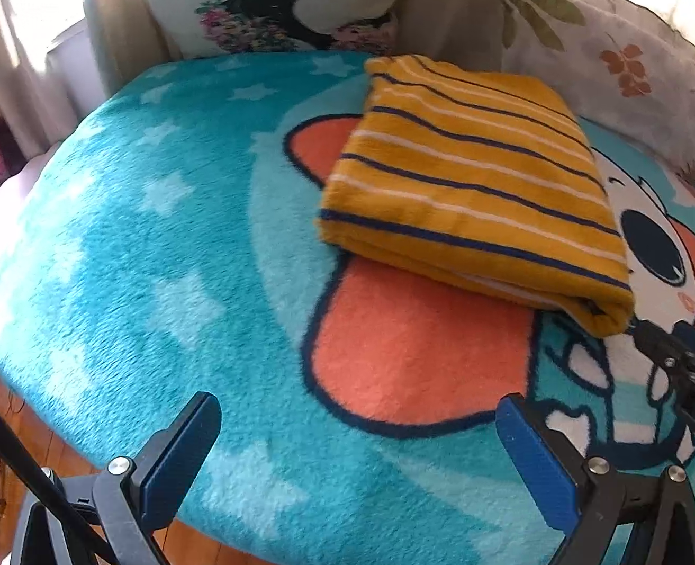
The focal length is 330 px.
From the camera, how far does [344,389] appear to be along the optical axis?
0.162 metres

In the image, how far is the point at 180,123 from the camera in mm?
286

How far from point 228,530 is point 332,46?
47.7 cm

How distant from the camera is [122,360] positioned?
167mm

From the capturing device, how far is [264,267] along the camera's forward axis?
0.650ft

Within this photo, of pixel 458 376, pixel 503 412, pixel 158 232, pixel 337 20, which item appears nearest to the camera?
pixel 503 412

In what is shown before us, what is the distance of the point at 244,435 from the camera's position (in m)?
0.149

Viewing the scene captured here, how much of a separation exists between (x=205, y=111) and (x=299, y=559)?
1.281ft

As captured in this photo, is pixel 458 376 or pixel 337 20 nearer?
pixel 458 376

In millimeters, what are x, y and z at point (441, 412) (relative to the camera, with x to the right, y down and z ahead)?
(48, 67, 154)

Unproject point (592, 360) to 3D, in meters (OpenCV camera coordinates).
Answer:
(0.160, 0.049, 0.164)

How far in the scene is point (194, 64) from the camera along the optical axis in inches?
14.42

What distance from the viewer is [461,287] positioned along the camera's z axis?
7.29 inches

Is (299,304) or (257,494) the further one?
(299,304)

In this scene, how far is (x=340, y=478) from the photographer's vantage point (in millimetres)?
138

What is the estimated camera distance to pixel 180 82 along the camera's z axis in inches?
13.26

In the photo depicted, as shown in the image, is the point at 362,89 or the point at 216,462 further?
the point at 362,89

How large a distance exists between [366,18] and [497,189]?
294 millimetres

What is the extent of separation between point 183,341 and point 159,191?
0.143 m

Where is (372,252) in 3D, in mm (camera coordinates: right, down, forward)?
(14, -17, 188)

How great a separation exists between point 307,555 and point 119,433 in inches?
5.02

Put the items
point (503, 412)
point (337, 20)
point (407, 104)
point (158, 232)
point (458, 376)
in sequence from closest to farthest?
point (503, 412) → point (458, 376) → point (407, 104) → point (158, 232) → point (337, 20)

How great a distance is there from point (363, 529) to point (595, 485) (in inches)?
4.55
